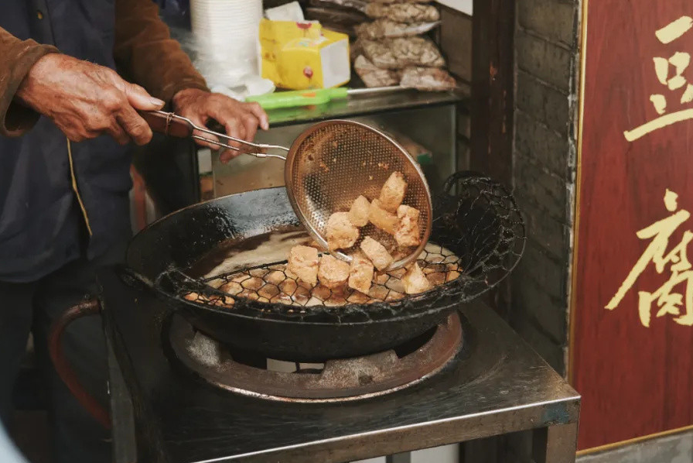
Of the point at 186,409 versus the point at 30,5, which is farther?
the point at 30,5

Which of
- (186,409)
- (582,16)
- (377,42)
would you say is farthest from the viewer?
(377,42)

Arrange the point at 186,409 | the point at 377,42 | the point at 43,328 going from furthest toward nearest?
the point at 377,42 → the point at 43,328 → the point at 186,409

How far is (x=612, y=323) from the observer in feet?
8.08

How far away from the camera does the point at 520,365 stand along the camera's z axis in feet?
5.67

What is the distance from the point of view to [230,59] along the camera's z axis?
10.4 feet

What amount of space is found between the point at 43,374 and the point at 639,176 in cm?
164

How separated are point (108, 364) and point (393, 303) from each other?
2.61 ft

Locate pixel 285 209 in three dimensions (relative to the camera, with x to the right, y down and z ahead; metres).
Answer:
(-0.13, -0.05, 2.12)

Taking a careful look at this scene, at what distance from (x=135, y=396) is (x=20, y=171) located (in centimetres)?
80

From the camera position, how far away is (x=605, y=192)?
2340 mm

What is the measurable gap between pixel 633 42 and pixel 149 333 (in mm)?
1240

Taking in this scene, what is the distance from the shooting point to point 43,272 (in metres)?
2.38

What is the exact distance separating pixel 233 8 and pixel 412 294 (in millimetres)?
1768

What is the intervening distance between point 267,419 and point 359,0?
2.04 metres

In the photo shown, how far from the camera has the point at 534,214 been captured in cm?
251

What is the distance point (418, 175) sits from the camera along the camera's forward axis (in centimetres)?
173

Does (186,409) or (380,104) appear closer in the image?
(186,409)

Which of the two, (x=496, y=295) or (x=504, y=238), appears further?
(x=496, y=295)

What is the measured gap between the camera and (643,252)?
2420 mm

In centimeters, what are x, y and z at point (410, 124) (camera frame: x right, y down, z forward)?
(19, -31, 290)

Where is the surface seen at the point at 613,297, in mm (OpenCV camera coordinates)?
(653, 161, 2438)

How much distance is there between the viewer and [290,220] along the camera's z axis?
2.11 meters
